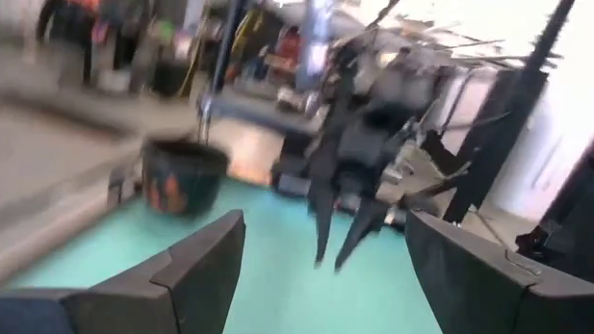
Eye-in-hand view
distance camera to the surface at (294,230) ... 28.2 in
the surface at (286,322) observed depth ... 18.6 in
measured depth of the surface at (396,61) ... 12.9 in
the surface at (206,199) z-depth ... 25.3 in
foreground pick, the surface at (177,301) vs the surface at (481,177) ... the surface at (177,301)
distance camera to the surface at (14,281) ... 16.5 in
